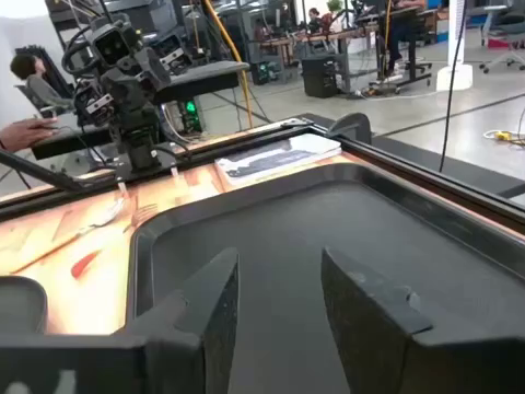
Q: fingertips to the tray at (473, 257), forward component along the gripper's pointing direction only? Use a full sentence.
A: The fingertips would come level with the tray at (473, 257) after a forward move of 21 cm.
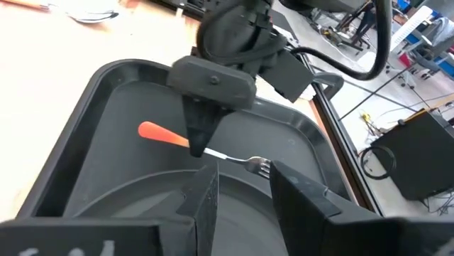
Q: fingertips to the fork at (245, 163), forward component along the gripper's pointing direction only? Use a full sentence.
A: The fingertips would come level with the fork at (245, 163) after a forward move of 17 cm.
